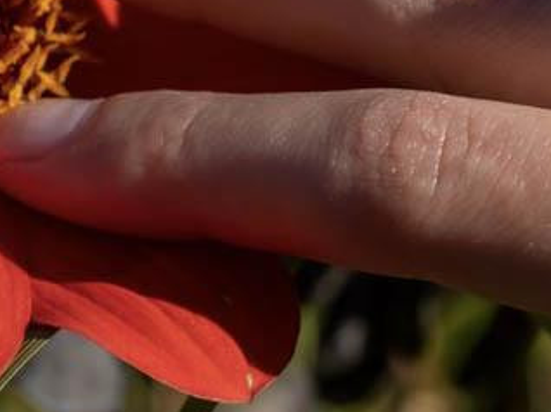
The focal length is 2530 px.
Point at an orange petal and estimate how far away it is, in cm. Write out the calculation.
Position in the image: (170, 307)
Endpoints: (32, 265), (291, 345)
Size in the image = √((291 - 32)² + (345 - 265)²) = 271 px
Physical size ≈ 2.2 cm
Depth = focal length × physical size / size in the image = 2530 × 2.2 / 271 = 20.5 cm
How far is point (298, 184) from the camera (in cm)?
20.7
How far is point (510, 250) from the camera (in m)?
0.202
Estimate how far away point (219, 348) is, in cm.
19.8
